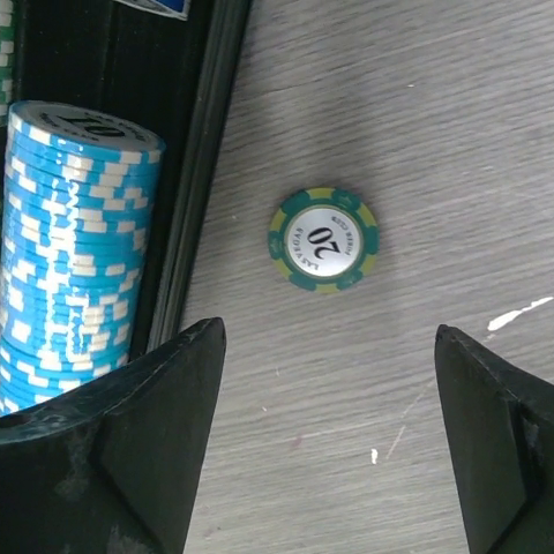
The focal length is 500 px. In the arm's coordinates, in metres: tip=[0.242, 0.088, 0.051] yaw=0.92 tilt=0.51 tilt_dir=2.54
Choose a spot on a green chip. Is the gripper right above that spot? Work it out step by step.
Green chip: at (324, 225)
Where the gripper would land: (331, 284)
Offset right in the picture ≈ -0.002 m
Offset up in the picture ≈ 0.022 m
Picture right, in the arm's axes = (cos(yaw), sin(yaw)) = (cos(0.92), sin(0.92)) = (0.606, 0.796)
Picture up, in the arm's axes = (-sin(yaw), cos(yaw)) = (-0.796, 0.606)
Move = offset right × picture right + offset up × picture up = -0.002 × (0.606, 0.796) + 0.022 × (-0.796, 0.606) = (-0.019, 0.012) m
New position = tip + move = (0.242, 0.088) + (-0.019, 0.012) = (0.223, 0.100) m
Distance to move = √((-0.019)² + 0.012²) = 0.022 m
Lined up (within 0.02 m)? 0.022 ≥ 0.02, so no
